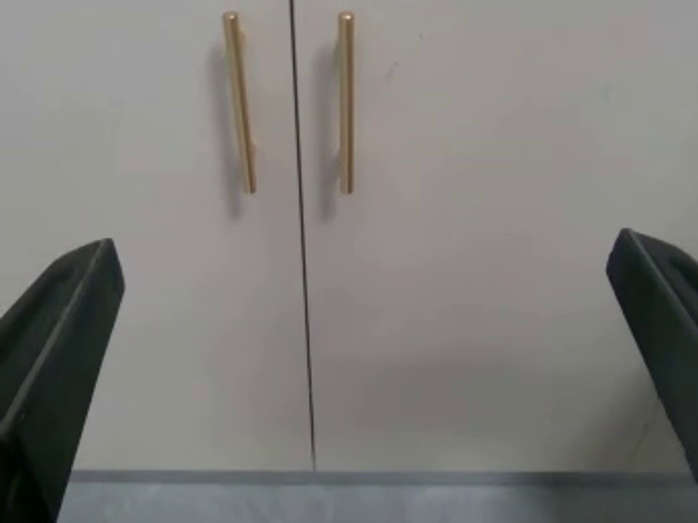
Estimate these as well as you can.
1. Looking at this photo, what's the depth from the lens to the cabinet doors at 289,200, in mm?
Roughly 564 mm.
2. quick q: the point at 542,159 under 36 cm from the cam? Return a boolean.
False
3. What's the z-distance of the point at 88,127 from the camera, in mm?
Roughly 514 mm.
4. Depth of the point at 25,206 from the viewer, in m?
Roughly 0.558 m.
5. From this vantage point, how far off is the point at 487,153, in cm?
Roughly 54.0 cm.
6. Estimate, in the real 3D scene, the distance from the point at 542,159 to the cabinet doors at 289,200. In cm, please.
Roughly 21.2 cm.
